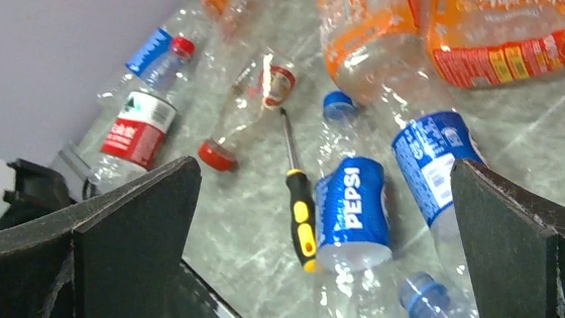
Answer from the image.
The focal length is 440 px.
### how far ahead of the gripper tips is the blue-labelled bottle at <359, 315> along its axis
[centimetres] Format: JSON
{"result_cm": 1.3}

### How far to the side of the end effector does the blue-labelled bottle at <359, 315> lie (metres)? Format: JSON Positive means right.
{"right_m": 0.019}

